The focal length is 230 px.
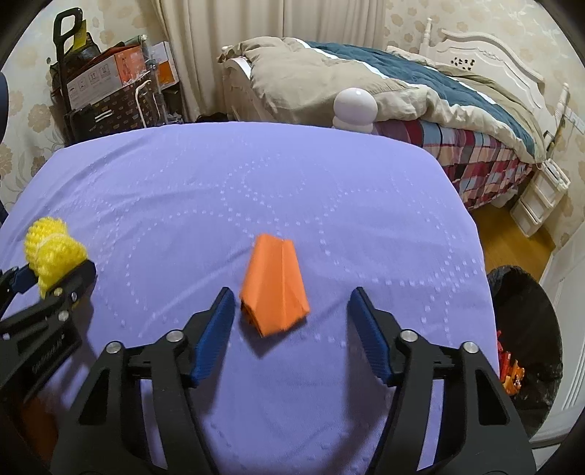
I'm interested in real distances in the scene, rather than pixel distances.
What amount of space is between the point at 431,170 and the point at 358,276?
6.57 inches

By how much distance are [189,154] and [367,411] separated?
26.9cm

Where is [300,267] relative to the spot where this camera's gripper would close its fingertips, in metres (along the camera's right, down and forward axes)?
(0.004, -0.017, 0.005)

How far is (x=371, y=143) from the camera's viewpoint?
0.232m

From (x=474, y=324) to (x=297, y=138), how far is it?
24.0 cm

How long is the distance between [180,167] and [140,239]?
9.2 centimetres

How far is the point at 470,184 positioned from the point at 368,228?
73.0 centimetres

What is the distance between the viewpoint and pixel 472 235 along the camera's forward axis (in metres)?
0.154

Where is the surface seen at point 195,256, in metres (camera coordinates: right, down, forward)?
(-0.064, 0.014, 0.139)

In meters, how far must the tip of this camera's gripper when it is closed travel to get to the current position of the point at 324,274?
0.022

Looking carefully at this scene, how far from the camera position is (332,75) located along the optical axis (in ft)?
1.105

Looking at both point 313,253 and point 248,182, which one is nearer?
point 313,253

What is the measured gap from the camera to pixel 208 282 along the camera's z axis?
12.7 centimetres

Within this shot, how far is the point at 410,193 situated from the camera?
178 mm

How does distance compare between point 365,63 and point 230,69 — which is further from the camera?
point 230,69

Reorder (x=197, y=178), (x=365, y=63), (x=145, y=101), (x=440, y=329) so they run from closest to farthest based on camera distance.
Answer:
(x=440, y=329), (x=197, y=178), (x=365, y=63), (x=145, y=101)

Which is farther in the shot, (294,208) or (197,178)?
(197,178)

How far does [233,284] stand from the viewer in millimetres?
128

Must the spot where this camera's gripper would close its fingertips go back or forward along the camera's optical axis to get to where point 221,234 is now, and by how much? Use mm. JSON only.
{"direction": "forward", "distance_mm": 21}

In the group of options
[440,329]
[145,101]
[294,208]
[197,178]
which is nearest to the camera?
[440,329]

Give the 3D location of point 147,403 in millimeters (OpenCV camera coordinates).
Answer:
(-79, 92, 77)

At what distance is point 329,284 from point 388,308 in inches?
1.50

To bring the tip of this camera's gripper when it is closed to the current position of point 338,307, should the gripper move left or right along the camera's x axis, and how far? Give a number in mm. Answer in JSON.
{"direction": "right", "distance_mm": 24}

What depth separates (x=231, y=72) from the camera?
1.072m

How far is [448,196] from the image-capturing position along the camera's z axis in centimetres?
18.2

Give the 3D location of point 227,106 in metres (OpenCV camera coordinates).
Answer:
(-0.516, -1.015, 1.509)

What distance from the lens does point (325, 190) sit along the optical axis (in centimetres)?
17.8
